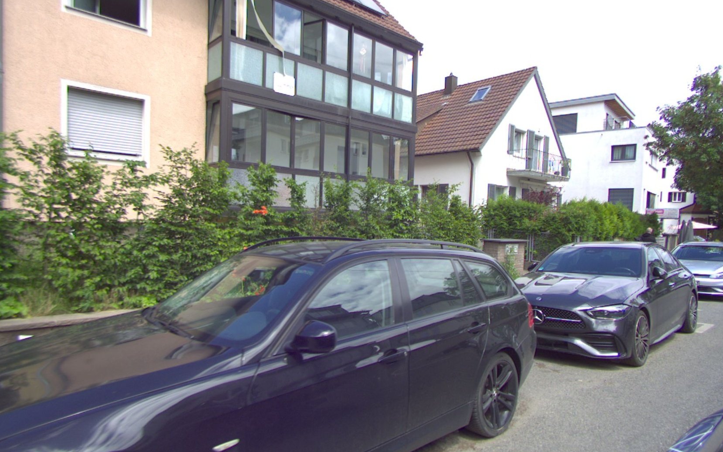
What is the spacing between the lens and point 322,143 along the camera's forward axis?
13.9 m

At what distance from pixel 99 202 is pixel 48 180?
1.85ft

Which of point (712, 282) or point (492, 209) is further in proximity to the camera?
point (492, 209)

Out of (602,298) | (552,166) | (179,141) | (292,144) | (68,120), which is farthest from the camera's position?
(552,166)

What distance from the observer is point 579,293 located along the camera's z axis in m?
5.37

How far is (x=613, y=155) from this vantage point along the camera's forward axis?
29532 mm

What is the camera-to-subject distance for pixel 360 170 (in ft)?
49.5

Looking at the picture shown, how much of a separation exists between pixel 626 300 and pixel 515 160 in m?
16.7

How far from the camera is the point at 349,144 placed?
12030mm

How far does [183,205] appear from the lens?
226 inches

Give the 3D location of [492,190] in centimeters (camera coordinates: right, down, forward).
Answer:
(583, -152, 1968)

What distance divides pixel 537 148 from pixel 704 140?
5.79 meters

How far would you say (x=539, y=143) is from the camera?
23127mm

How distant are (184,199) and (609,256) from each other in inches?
289

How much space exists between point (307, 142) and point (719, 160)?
1488 cm

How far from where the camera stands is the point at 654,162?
30618mm

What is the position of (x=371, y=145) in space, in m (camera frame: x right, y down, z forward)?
(0.31, -2.67, 15.05)

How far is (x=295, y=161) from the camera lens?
1319cm

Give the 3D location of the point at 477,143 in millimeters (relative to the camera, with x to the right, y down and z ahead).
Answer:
(4936, -3404, 18953)

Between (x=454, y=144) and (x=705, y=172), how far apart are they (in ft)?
29.5

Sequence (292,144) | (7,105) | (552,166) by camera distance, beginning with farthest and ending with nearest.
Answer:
(552,166)
(292,144)
(7,105)

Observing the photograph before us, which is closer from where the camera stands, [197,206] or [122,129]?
[197,206]
